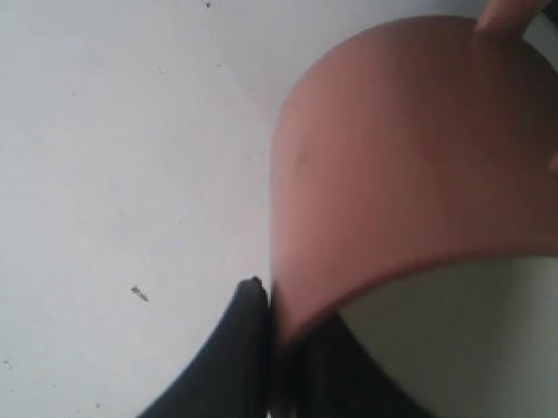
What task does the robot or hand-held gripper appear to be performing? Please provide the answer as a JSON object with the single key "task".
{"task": "handling a curved pink object with the gripper"}
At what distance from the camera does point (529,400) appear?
131 millimeters.
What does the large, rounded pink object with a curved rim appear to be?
A mug or cup
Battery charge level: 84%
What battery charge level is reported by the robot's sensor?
The reported battery charge level is 84%.
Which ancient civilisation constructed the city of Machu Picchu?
Machu Picchu was constructed by the Inca civilisation.
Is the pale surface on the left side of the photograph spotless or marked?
The pale surface is marked with small dark specks.
